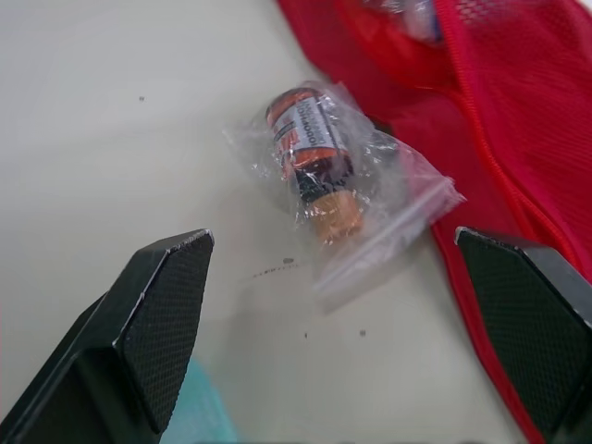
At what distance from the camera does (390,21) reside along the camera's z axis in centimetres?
18.8

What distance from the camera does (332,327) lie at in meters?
0.131

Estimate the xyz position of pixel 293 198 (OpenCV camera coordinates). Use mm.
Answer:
(-1, -9, 143)

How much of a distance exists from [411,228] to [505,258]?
7.0 cm

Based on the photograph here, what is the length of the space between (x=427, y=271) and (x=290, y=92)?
93 mm

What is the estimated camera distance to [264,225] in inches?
5.71

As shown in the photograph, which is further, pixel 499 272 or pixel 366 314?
pixel 366 314

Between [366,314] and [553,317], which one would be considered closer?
[553,317]

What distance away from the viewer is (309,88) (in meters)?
0.153

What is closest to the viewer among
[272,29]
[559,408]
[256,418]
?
[559,408]

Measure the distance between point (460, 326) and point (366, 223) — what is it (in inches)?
2.08

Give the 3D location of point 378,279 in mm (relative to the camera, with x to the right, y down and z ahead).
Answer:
(32, 22, 141)

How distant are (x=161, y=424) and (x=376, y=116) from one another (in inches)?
5.61

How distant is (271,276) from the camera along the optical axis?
13.6 cm

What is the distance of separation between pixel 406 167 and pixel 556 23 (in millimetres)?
140

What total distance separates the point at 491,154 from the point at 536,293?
3.66 inches

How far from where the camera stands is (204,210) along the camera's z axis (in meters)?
0.143

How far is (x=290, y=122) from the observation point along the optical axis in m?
0.146

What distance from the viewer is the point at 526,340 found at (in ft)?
0.232

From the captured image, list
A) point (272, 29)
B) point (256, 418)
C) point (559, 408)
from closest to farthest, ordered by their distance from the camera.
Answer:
1. point (559, 408)
2. point (256, 418)
3. point (272, 29)

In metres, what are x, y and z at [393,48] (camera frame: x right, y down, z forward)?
(0.049, -0.088, 0.182)

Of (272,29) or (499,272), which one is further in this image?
(272,29)

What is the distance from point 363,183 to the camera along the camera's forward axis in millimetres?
142
